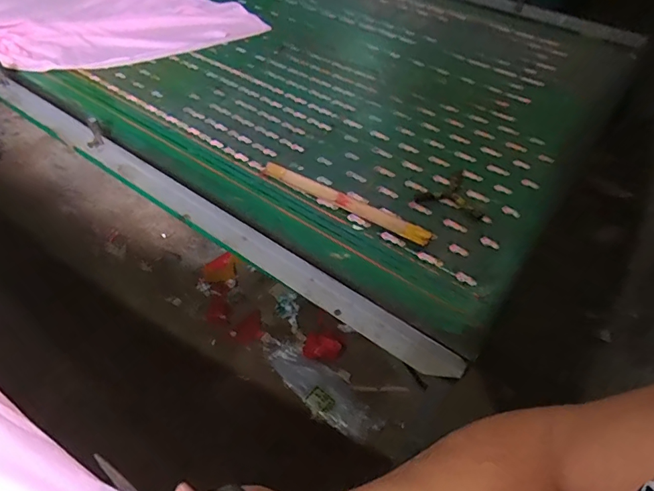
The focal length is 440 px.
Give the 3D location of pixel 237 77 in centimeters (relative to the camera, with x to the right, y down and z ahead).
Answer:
(-23.2, -43.6, 113.9)

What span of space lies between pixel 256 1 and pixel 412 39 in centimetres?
53.9

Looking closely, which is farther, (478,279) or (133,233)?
(133,233)

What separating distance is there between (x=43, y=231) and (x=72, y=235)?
0.378ft

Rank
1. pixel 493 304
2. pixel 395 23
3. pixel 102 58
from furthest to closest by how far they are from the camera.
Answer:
pixel 395 23 > pixel 102 58 > pixel 493 304

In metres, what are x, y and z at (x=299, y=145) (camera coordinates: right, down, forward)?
(-0.060, -0.220, 0.970)

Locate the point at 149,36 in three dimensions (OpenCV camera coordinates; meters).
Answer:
(-0.498, -0.587, 1.233)

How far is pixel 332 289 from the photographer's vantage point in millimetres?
728

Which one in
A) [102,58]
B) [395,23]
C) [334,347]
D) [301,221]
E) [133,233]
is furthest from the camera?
[133,233]

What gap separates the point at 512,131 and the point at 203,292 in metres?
1.23

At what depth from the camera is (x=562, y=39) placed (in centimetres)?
133.7

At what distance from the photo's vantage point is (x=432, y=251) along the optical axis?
78.4cm

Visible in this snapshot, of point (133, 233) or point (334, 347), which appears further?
point (133, 233)

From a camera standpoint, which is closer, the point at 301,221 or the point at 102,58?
the point at 301,221

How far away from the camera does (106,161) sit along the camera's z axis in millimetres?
940

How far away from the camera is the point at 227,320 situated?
5.449ft

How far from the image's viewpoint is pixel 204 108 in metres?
1.04

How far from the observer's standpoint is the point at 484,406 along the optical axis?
149.6 cm

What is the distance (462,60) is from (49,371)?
1565mm

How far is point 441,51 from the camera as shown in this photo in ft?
3.81

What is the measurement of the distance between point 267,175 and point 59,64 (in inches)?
27.72

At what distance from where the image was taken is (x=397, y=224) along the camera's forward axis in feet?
2.68

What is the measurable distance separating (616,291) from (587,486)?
1543mm
